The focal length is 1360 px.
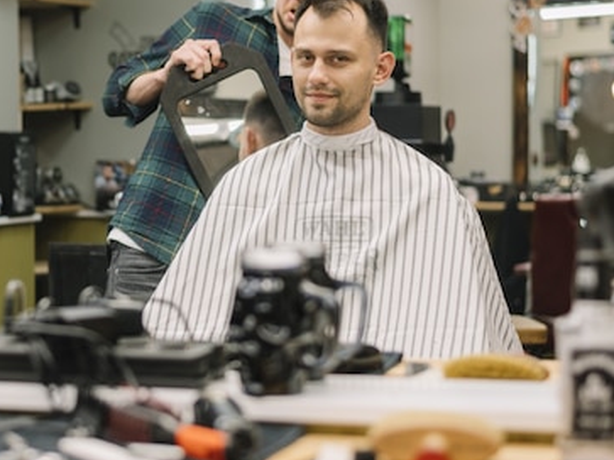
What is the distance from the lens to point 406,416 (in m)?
1.64

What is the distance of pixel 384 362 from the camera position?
87.3 inches

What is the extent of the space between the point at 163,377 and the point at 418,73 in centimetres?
883

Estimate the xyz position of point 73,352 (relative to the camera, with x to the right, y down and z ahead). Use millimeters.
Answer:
(-313, 165, 1812)

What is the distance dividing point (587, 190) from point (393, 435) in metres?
0.45

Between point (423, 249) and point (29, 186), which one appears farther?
point (29, 186)

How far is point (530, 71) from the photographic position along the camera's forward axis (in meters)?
10.9

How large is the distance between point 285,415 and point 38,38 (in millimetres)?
6015

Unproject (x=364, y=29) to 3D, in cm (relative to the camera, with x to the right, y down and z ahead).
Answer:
(12, -43, 289)

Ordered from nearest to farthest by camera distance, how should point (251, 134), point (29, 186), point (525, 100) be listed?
point (251, 134)
point (29, 186)
point (525, 100)

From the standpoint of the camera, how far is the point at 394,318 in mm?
2856

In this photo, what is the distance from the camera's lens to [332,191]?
9.92 ft

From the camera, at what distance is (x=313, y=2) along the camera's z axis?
2879 mm

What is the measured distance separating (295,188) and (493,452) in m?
1.50

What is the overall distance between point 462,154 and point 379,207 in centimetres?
809

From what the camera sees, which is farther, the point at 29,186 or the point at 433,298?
the point at 29,186

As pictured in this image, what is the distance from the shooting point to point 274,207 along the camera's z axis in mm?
3039

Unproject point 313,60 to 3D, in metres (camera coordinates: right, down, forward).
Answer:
(0.01, -0.36, 2.88)

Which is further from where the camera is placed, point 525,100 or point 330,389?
point 525,100

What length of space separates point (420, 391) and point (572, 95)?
390 inches

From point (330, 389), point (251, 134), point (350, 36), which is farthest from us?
point (251, 134)

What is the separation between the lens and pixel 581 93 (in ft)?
38.0

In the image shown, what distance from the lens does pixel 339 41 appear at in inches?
113
